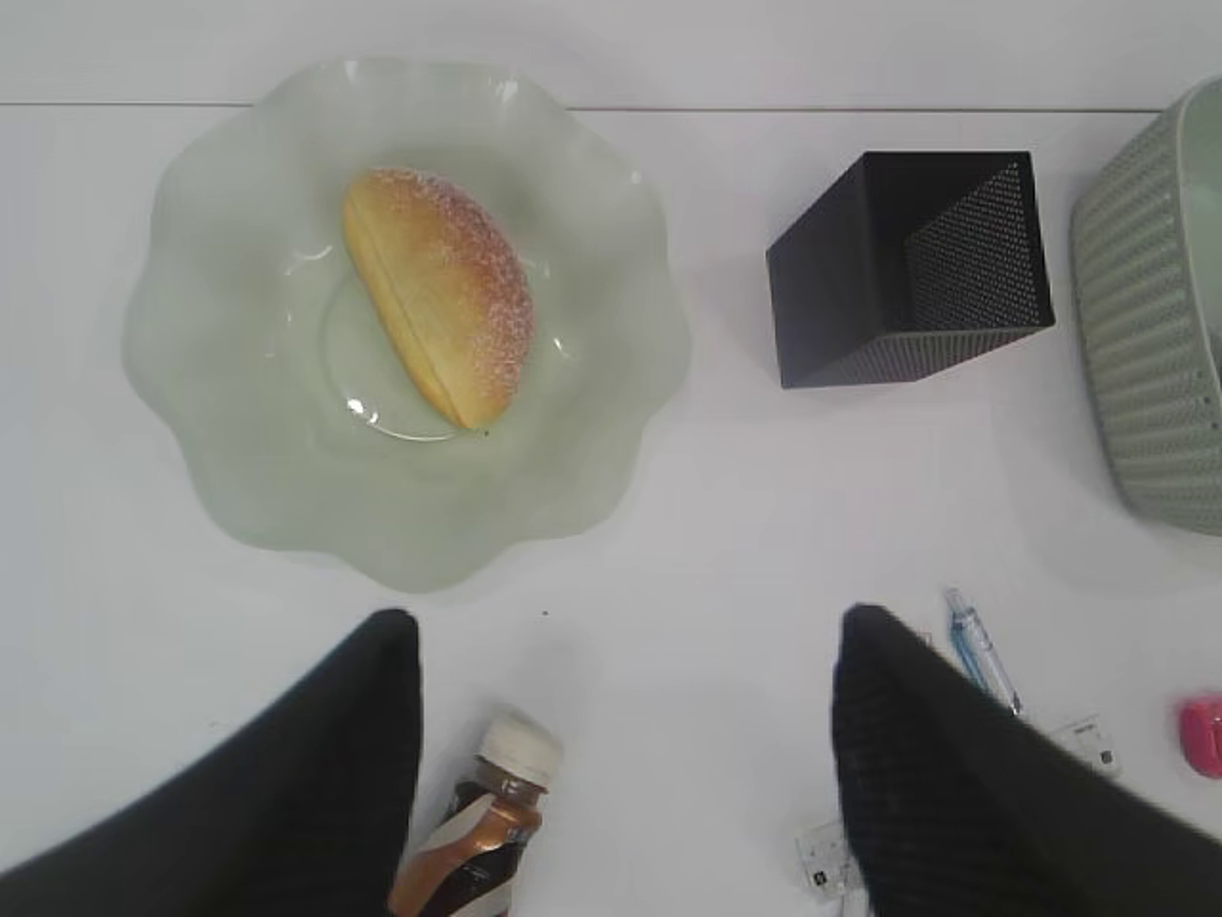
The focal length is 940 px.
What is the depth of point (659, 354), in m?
0.400
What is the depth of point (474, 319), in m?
0.371
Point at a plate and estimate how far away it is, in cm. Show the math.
Location: (256, 348)
Edge pixels: (184, 453), (645, 181)
Apparent size = sqrt((645 - 184)^2 + (453 - 181)^2) = 535 px
Actual size: about 21.5 cm
Distance from the camera = focal length * actual size / apparent size = 940 * 21.5 / 535 = 37.8 cm
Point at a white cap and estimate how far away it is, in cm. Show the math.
Location: (520, 746)
Edge pixels: (488, 730), (558, 765)
Apparent size = sqrt((558 - 488)^2 + (765 - 730)^2) = 78 px
Actual size: about 3.1 cm
Distance from the camera = focal length * actual size / apparent size = 940 * 3.1 / 78 = 37.4 cm
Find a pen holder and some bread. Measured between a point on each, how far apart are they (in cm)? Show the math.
Pen holder: at (909, 272), depth: about 46.2 cm
Bread: at (440, 268), depth: about 37.0 cm
Difference across the image: about 21.4 cm
Depth difference = 46.2 - 37.0 = 9.2 cm
Total distance = sqrt(difference across the image^2 + depth difference^2) = sqrt(21.4^2 + 9.2^2) = 23.3 cm
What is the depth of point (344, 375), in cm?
41.8
